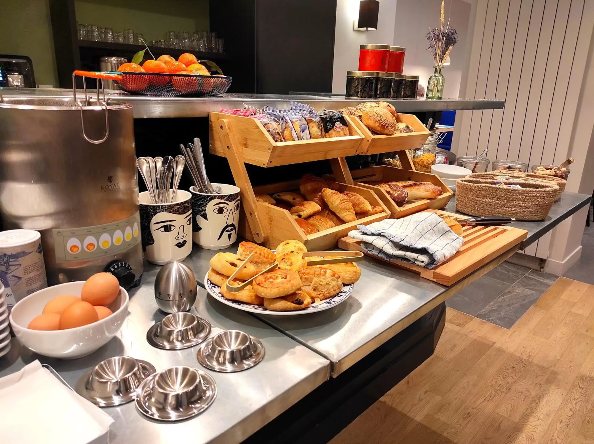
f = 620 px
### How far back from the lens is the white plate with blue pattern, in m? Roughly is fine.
0.98 m

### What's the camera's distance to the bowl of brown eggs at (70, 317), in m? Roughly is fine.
0.86 m

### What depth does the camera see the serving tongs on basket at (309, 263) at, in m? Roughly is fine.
1.10 m

